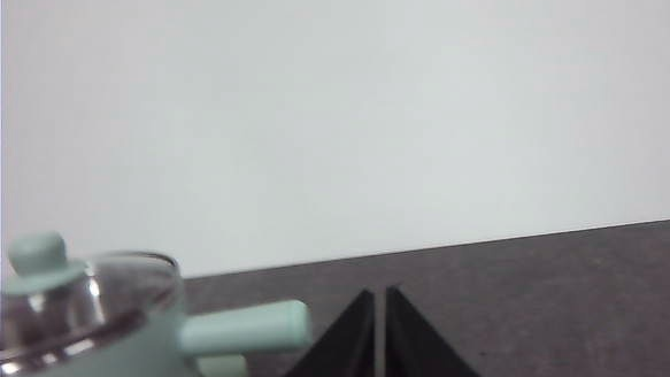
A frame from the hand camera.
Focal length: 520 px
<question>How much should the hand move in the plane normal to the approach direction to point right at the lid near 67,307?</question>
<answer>left 20.3 cm; down 12.7 cm</answer>
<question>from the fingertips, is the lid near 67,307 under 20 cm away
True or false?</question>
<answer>false</answer>
